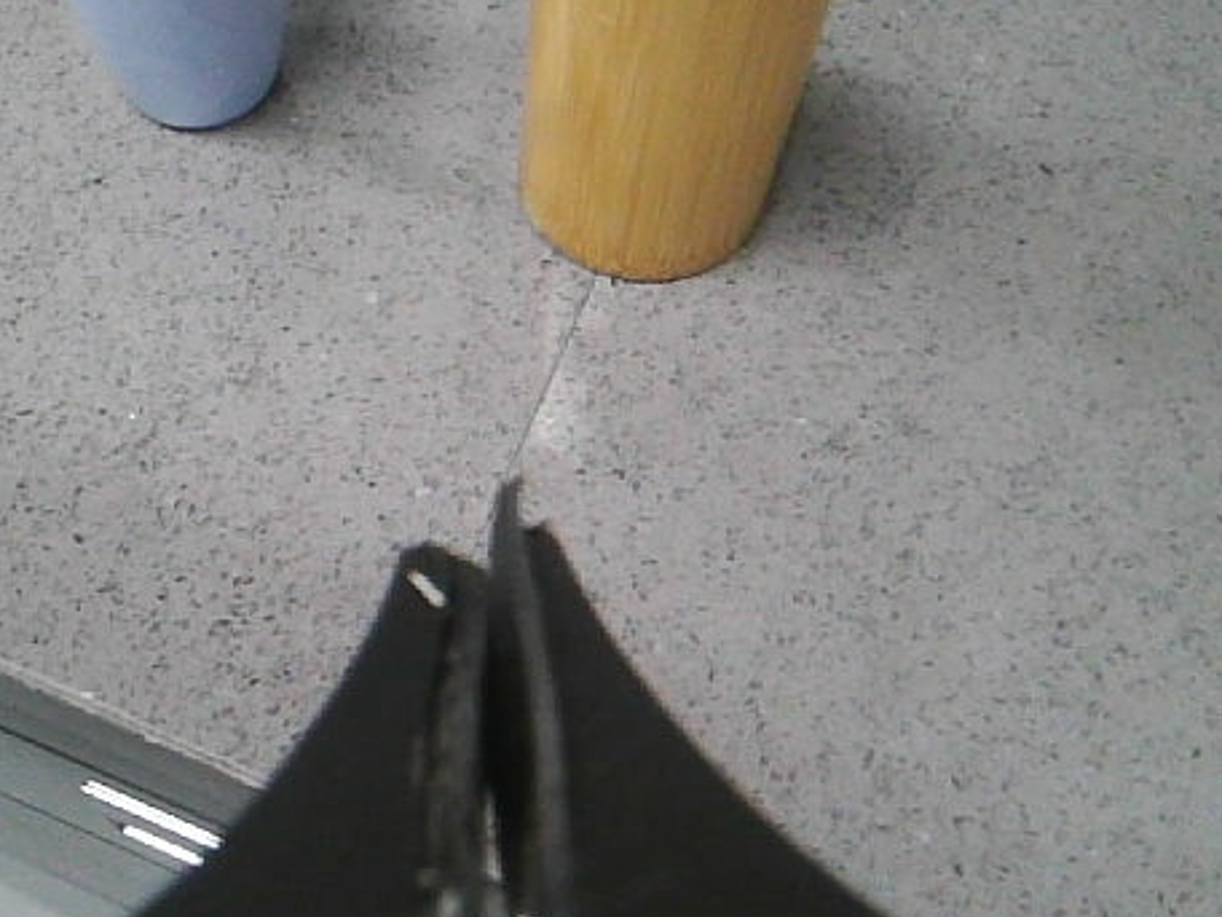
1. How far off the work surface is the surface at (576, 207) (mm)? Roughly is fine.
It's 27 mm up.
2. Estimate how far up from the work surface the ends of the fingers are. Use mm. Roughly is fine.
The drop is 225 mm.
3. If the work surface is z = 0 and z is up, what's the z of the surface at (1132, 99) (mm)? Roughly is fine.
Its height is 0 mm.
